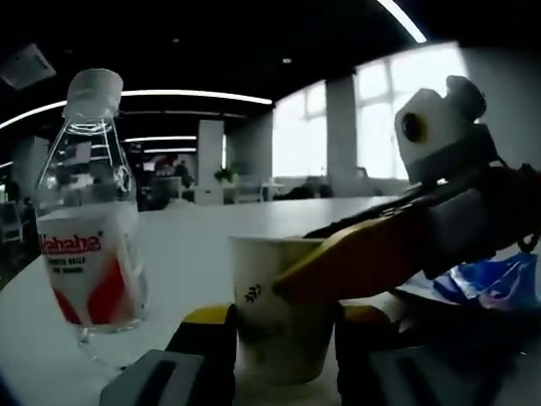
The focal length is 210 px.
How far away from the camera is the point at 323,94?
3.270 metres

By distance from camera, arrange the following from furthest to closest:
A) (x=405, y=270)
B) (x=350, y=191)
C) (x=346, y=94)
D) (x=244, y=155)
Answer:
(x=244, y=155)
(x=346, y=94)
(x=350, y=191)
(x=405, y=270)

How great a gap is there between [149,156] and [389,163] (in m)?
5.529

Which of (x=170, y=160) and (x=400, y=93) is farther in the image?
(x=170, y=160)

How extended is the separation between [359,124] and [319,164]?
1026 millimetres

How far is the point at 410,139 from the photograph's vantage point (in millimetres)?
126

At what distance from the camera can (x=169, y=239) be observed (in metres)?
0.404

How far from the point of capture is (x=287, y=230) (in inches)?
19.05

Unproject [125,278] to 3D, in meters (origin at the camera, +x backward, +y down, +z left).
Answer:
(-0.068, 0.030, 0.060)

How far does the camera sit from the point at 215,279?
0.797 ft

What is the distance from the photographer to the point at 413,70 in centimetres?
180.6

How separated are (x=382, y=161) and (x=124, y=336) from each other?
2909 mm

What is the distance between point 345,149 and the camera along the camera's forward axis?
297.5cm

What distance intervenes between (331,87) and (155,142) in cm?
458.6

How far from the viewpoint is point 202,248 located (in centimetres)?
35.7

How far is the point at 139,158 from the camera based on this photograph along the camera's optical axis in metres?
2.701

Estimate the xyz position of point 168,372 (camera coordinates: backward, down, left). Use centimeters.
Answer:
(-4.8, 5.6, 3.5)

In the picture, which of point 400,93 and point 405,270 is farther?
point 400,93

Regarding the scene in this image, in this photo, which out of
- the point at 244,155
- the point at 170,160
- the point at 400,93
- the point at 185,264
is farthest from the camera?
the point at 244,155

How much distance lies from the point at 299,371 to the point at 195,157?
19.590ft

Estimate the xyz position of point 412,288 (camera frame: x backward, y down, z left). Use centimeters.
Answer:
(-15.6, 8.0, -13.5)

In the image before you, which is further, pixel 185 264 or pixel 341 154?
pixel 341 154

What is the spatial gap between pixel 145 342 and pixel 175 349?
0.100 metres
